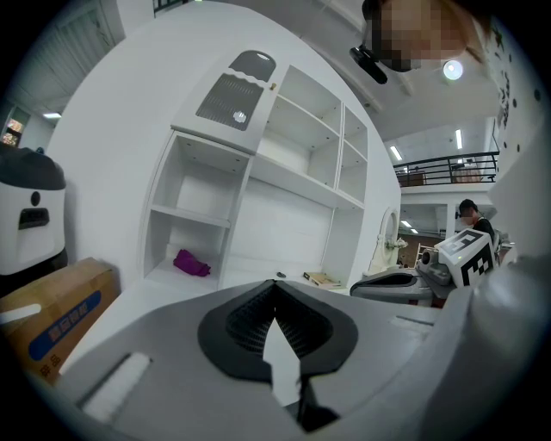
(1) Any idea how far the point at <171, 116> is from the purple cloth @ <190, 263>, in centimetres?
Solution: 71.8 cm.
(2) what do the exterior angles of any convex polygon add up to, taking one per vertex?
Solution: They always add up to 360 degrees.
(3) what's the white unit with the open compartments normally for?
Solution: Storing and displaying things
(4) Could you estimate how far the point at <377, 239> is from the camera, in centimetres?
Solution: 126.5 cm.
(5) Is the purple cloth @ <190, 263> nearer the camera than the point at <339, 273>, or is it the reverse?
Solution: The purple cloth @ <190, 263>.
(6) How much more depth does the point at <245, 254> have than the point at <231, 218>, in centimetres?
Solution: 23.8 cm.
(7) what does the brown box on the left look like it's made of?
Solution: Cardboard
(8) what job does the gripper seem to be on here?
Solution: It looks like it's being used to pick up or put away items at a white shelving unit.
